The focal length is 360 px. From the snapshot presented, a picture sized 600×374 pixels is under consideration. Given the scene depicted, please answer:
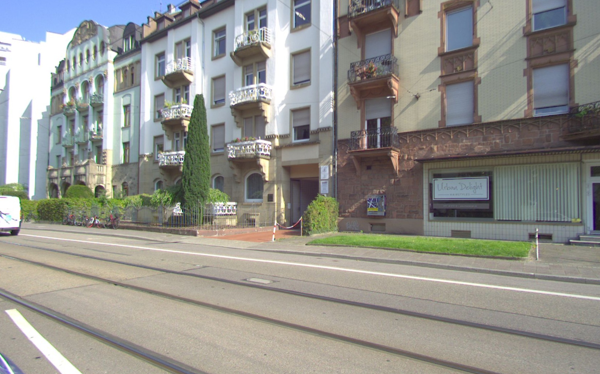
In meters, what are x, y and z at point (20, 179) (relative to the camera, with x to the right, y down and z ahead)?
(-41.09, -1.12, 52.41)

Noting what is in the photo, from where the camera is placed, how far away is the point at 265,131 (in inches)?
906

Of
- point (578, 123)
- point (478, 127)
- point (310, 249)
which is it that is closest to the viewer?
point (310, 249)

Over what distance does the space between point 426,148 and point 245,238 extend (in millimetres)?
9696

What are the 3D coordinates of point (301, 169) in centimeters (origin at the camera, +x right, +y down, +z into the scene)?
(9, -107, 2246)

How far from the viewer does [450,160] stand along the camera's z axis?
16360 mm

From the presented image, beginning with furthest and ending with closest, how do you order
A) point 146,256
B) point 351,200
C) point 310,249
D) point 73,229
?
point 73,229 > point 351,200 > point 310,249 > point 146,256

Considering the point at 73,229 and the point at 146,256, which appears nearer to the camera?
the point at 146,256

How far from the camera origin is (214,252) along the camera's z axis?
1257 cm

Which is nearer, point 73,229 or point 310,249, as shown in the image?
point 310,249

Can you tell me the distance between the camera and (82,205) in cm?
2759

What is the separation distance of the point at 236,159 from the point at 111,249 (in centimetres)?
1101

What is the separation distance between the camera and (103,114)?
35.2 metres

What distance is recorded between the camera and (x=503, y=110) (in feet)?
51.4

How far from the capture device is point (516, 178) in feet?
50.2

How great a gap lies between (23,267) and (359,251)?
9.49 m

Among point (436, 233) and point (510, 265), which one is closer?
point (510, 265)

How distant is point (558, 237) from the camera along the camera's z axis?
14.3 metres

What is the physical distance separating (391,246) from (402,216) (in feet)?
18.9

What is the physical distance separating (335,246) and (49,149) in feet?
145

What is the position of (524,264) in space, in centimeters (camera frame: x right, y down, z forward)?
(617, 207, 994)

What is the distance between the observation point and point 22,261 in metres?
9.59

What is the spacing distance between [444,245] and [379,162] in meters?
7.19
